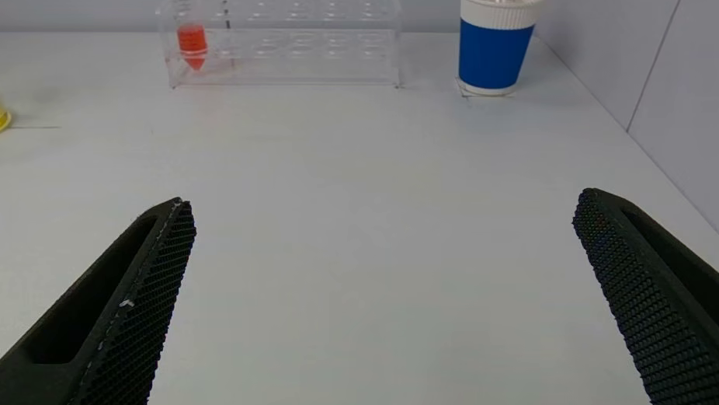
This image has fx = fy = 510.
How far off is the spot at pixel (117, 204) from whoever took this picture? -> 35.4 centimetres
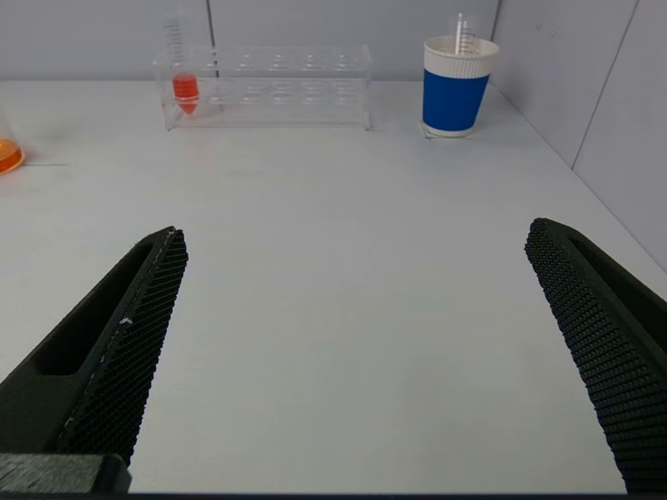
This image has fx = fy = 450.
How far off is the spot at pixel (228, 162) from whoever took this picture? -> 45.3 centimetres
